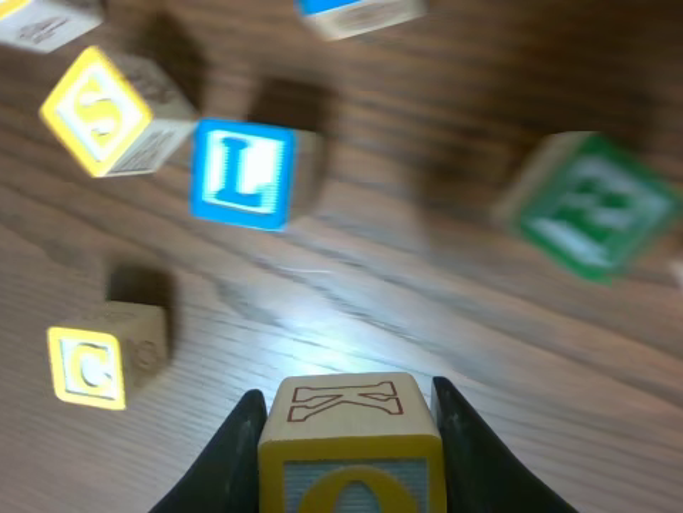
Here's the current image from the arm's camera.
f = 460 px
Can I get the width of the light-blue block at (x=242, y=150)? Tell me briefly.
Just about 1.2 in.
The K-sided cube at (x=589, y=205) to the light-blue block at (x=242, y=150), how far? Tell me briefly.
~3.8 in
